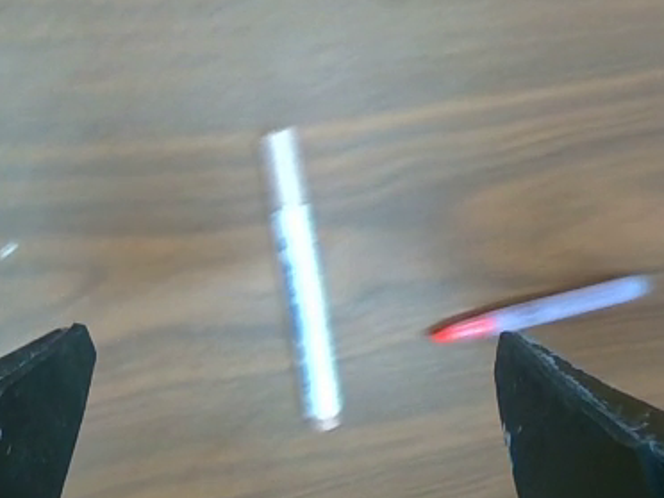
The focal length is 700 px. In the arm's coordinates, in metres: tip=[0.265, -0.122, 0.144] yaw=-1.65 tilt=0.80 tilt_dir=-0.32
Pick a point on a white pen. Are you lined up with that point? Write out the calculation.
White pen: pixel (298, 281)
Spot straight below the gripper: (223, 268)
Error right in the image ≈ 0.029 m
Error up in the image ≈ -0.005 m
Image right, in the arm's axes = (cos(yaw), sin(yaw)) = (cos(-1.65), sin(-1.65)) = (-0.079, -0.997)
Image up, in the arm's axes = (-sin(yaw), cos(yaw)) = (0.997, -0.079)
Move = error right * image right + error up * image up = 0.029 * (-0.079, -0.997) + (-0.005) * (0.997, -0.079) = (-0.007, -0.029) m
New position = tip + move = (0.265, -0.122) + (-0.007, -0.029) = (0.258, -0.151) m
Length of the move = sqrt((-0.007)^2 + (-0.029)^2) = 0.030 m
Lined up (within 0.02 m)? 0.030 >= 0.02, so no
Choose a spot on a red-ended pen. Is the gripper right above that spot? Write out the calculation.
Red-ended pen: pixel (541, 311)
Spot straight below the gripper: (223, 268)
Error right in the image ≈ 0.139 m
Error up in the image ≈ -0.022 m
Image right, in the arm's axes = (cos(yaw), sin(yaw)) = (cos(-1.65), sin(-1.65)) = (-0.079, -0.997)
Image up, in the arm's axes = (-sin(yaw), cos(yaw)) = (0.997, -0.079)
Move = error right * image right + error up * image up = 0.139 * (-0.079, -0.997) + (-0.022) * (0.997, -0.079) = (-0.033, -0.137) m
New position = tip + move = (0.265, -0.122) + (-0.033, -0.137) = (0.232, -0.259) m
Length of the move = sqrt((-0.033)^2 + (-0.137)^2) = 0.141 m
Lined up (within 0.02 m)? 0.141 >= 0.02, so no
